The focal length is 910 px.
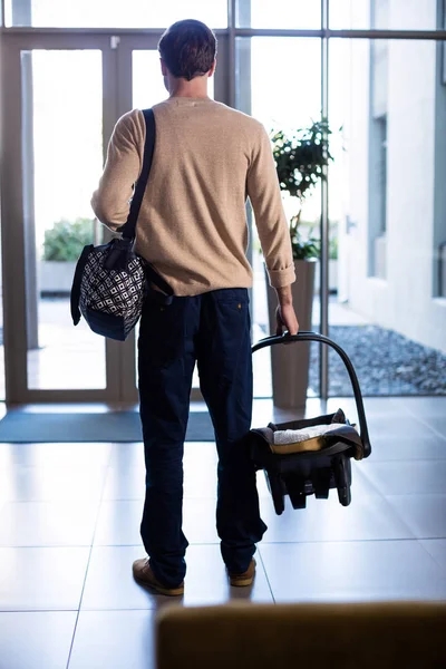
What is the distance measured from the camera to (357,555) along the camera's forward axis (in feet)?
10.2

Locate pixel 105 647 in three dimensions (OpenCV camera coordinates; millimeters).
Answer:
(-313, 832, 2410)

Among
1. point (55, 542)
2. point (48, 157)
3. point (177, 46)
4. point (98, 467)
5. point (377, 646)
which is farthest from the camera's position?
point (48, 157)

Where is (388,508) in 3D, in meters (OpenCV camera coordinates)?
(0.66, 0.70, 3.64)

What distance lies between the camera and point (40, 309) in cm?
601

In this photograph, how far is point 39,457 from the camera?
4488 mm

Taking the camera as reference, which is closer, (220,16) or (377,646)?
(377,646)

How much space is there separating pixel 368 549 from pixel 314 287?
3.07 meters

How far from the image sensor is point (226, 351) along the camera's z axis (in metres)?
2.63

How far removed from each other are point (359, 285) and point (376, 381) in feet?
2.20

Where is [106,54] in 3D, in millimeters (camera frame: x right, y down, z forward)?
(-753, -1813, 5859)

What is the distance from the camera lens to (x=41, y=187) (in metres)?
5.93

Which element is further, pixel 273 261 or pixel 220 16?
pixel 220 16

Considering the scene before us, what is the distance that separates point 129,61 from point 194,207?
11.9 ft

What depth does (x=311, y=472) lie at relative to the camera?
2.45 metres

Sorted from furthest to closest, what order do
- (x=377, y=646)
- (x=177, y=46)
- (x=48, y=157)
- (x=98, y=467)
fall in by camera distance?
(x=48, y=157)
(x=98, y=467)
(x=177, y=46)
(x=377, y=646)

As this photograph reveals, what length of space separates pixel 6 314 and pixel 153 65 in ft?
6.26

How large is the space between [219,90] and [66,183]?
119 cm

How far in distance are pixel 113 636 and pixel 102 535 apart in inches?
33.0

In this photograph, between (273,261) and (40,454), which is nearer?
(273,261)

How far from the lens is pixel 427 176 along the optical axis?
6.12 m

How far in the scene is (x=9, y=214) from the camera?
5.93m

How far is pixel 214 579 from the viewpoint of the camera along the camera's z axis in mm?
2898
